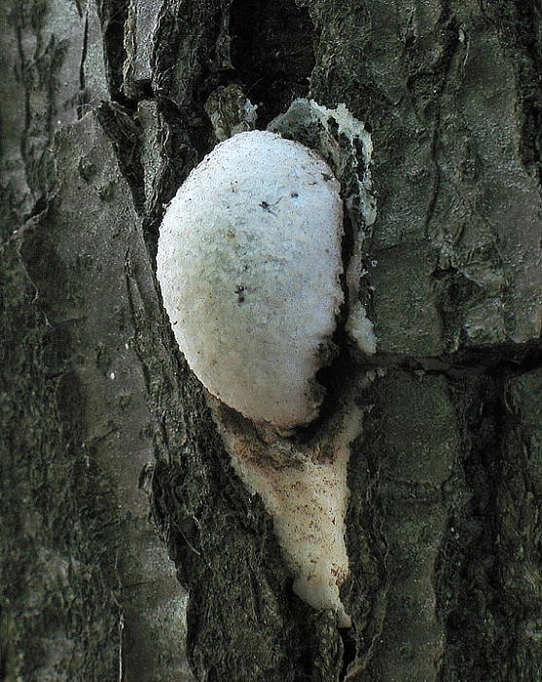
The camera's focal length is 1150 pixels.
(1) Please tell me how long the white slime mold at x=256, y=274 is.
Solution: 0.060 m
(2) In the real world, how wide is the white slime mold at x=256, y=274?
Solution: 0.038 m
